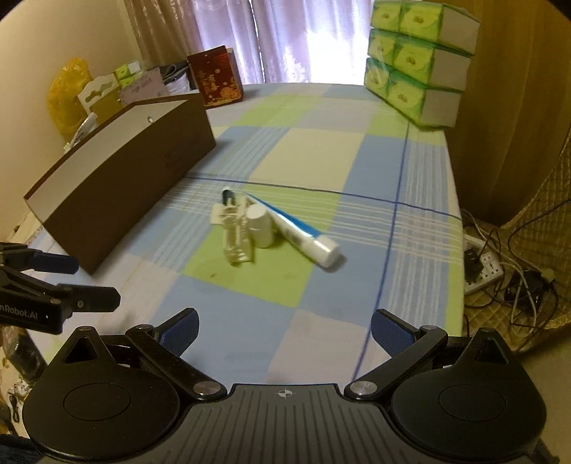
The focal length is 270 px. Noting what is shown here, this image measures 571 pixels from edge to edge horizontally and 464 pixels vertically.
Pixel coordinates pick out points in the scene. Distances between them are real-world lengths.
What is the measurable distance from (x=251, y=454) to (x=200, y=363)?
0.747 feet

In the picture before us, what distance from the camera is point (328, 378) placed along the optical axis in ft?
0.70

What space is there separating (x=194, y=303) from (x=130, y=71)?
5.264 ft

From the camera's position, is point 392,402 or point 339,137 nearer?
point 392,402

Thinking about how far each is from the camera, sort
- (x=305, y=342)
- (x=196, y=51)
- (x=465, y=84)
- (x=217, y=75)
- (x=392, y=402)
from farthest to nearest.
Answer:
1. (x=196, y=51)
2. (x=217, y=75)
3. (x=465, y=84)
4. (x=305, y=342)
5. (x=392, y=402)

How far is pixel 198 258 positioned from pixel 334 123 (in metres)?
0.37

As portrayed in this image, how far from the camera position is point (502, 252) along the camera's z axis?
0.56m

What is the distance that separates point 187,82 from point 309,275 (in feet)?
5.71

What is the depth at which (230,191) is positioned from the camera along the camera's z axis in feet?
1.25

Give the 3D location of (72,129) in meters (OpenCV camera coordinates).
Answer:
(-1.340, -0.732, 1.137)

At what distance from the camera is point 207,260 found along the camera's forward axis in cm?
31.7

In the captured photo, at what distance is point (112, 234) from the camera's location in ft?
1.14

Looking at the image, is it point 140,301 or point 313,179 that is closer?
point 140,301

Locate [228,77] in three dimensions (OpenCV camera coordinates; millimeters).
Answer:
(-146, -424, 563)

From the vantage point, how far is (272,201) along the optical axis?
0.37 m

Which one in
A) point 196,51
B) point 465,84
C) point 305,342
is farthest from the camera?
point 196,51

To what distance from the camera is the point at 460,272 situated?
0.25m

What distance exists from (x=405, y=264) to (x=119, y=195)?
0.40 m

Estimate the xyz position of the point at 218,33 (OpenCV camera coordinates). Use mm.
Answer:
(-425, -1337, 1231)

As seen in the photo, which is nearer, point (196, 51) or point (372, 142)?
point (372, 142)

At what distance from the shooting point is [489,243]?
1.931 ft

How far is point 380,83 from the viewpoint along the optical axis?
0.51 metres

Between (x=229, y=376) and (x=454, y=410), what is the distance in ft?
0.73
